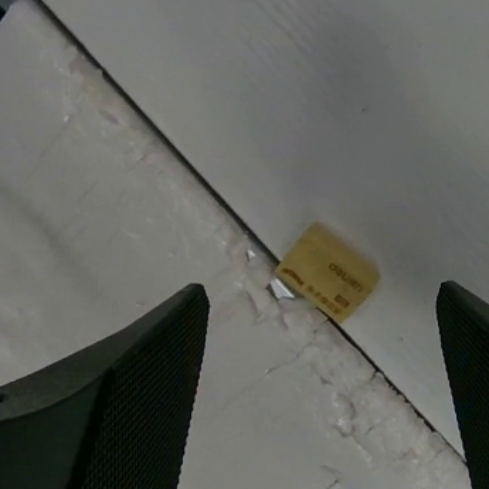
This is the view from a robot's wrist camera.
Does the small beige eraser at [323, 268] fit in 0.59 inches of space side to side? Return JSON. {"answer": false}
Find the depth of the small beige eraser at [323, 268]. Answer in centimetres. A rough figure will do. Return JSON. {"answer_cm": 20}
